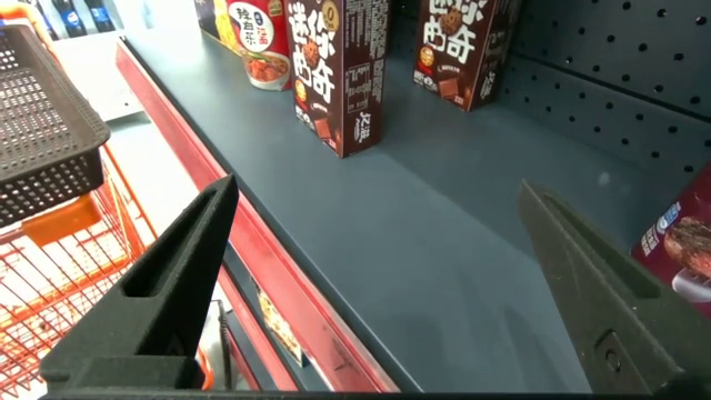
Q: What's the distance between the matte grey shelf at [446, 267] and the spot at pixel [338, 99] in inches? No need to be exact. Number only.
A: 6
Q: Say the depth of the spot at pixel [480, 332]. In inches, please. No need to be exact. Number only.
A: 9
Q: How much further from the camera does the spot at pixel [208, 101] appear to be than the spot at pixel [289, 166] in inches? No need to be exact. Number only.
A: 3
